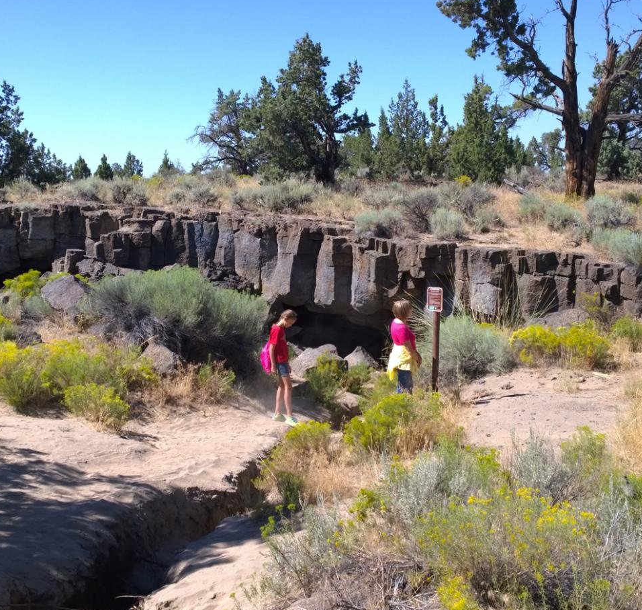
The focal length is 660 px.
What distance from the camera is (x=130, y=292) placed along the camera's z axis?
11585mm

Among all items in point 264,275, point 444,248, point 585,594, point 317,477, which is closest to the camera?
point 585,594

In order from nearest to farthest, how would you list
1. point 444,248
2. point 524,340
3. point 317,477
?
1. point 317,477
2. point 524,340
3. point 444,248

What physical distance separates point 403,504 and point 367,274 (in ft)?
39.2

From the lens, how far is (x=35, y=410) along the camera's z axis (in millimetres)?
8545

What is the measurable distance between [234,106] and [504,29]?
16119mm

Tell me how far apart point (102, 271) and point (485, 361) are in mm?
9275

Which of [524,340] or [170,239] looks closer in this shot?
[524,340]

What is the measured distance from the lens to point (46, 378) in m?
8.89

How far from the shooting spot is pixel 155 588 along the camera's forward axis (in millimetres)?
5484

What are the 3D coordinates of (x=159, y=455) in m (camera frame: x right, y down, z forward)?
(-1.90, 1.77, 7.85)

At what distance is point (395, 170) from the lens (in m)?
27.6

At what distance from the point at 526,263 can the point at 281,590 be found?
36.2 ft

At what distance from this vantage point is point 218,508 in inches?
276

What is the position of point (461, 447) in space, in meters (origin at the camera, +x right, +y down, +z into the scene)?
(1.28, 1.30, 6.09)

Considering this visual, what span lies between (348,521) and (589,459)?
212 centimetres

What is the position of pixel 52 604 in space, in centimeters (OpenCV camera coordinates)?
(-191, 212, 476)

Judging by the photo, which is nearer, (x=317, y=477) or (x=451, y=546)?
(x=451, y=546)

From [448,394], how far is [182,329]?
4.48m

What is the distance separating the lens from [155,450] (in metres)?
7.97

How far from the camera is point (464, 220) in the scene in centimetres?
1767

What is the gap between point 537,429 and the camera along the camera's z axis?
732 cm

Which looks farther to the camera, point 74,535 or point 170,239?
point 170,239
